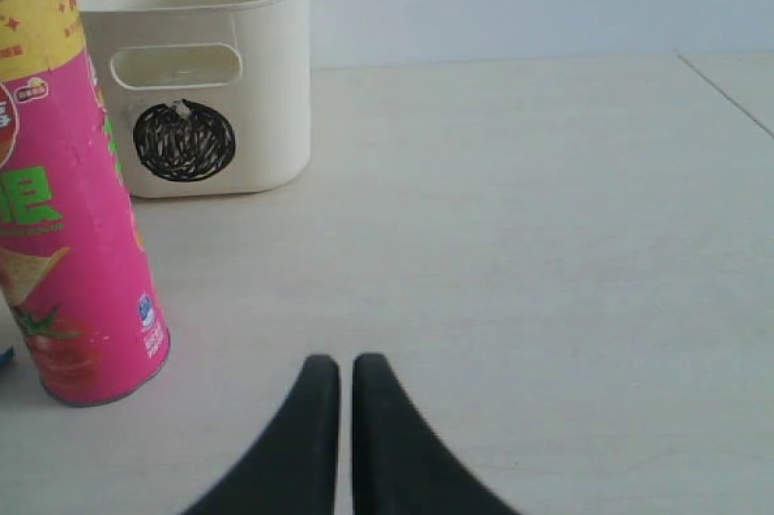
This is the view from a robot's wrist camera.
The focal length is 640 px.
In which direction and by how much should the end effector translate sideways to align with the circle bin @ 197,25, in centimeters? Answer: left: 8.8 centimeters
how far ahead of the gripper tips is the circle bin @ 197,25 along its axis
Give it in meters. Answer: 0.299 meters
